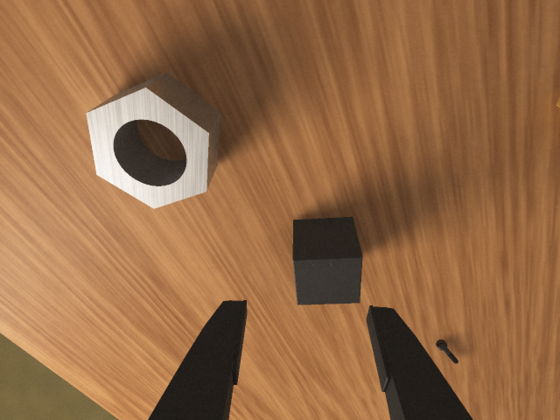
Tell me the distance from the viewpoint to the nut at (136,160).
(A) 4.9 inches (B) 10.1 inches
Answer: (A)
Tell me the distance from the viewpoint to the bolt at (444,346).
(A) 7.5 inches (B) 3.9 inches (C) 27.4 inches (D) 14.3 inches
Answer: (A)
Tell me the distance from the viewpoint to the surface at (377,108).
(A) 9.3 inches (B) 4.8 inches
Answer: (B)
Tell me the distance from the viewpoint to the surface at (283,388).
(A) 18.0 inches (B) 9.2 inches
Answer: (B)
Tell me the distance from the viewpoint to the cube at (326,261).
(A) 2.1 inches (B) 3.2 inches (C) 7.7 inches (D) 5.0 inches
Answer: (D)
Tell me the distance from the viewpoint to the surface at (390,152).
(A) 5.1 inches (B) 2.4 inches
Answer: (A)
